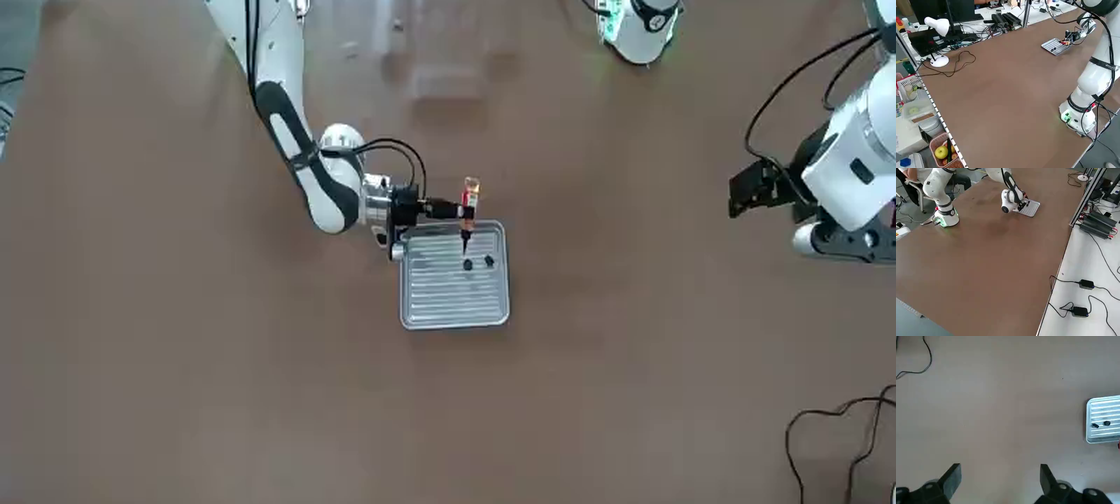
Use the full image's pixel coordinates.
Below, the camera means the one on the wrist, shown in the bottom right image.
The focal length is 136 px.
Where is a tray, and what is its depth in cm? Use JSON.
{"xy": [1104, 419], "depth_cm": 57.6}
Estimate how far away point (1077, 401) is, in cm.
56.3
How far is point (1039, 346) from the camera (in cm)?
51.5
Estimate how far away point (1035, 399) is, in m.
0.562
